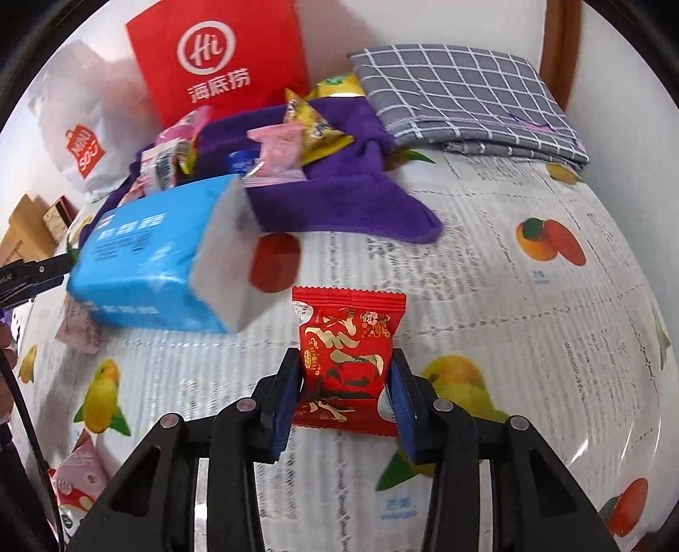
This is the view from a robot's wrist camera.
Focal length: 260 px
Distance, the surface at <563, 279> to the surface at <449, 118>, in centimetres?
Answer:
Just about 20.1 cm.
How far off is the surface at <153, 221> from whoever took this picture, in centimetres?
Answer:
It's about 12.5 cm away.
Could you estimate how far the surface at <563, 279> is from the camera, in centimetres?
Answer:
Around 14.7 cm.
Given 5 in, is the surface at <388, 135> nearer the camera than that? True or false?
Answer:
False.
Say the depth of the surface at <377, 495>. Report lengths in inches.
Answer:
Looks like 3.7 in.
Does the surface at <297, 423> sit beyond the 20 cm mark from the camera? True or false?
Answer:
False.
